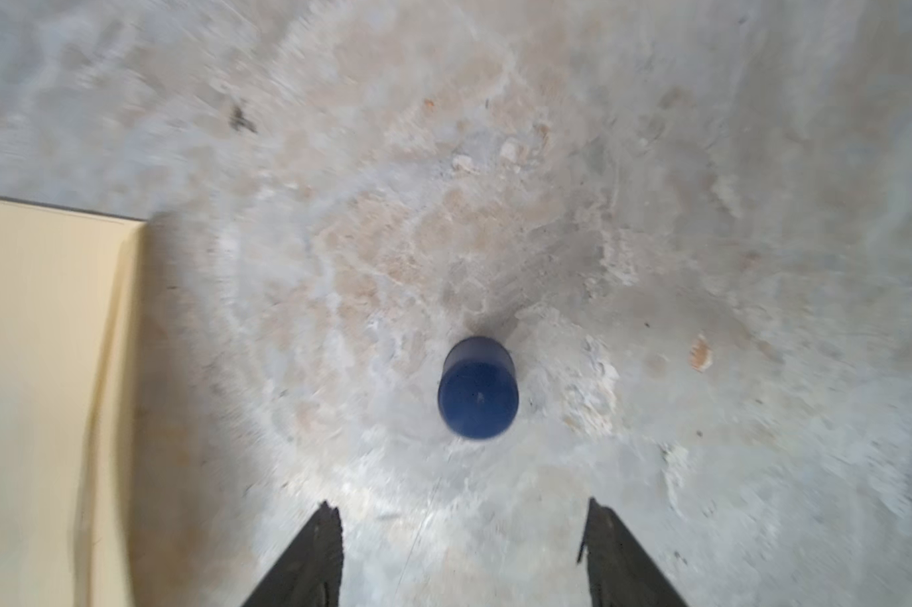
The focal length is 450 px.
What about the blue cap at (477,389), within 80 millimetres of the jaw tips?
Yes
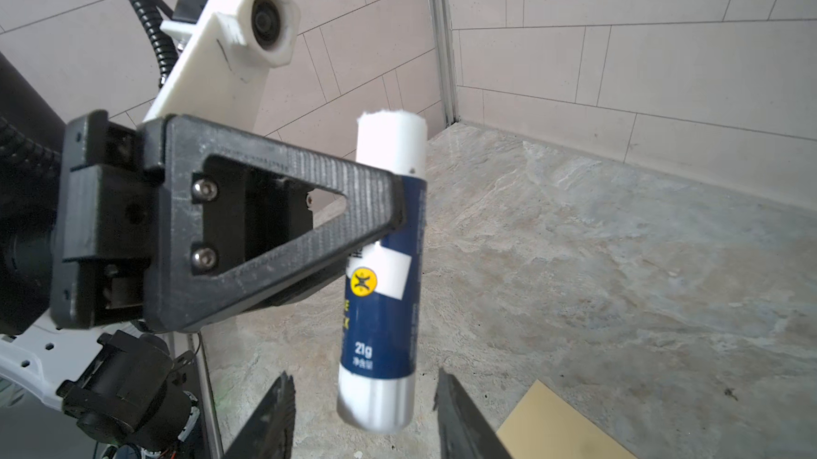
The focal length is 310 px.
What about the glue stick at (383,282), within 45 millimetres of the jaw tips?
Yes
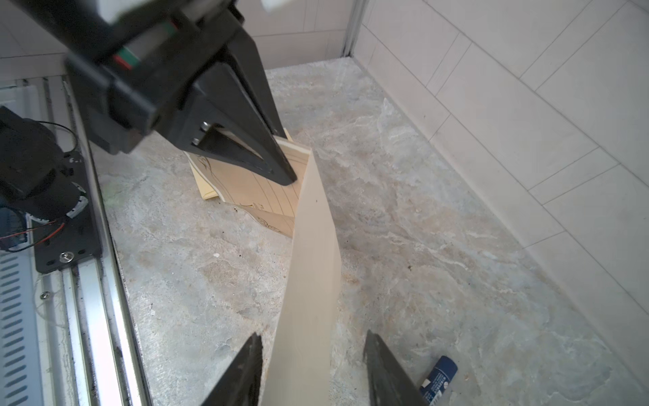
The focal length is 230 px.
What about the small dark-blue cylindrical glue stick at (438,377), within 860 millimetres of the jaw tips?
Yes
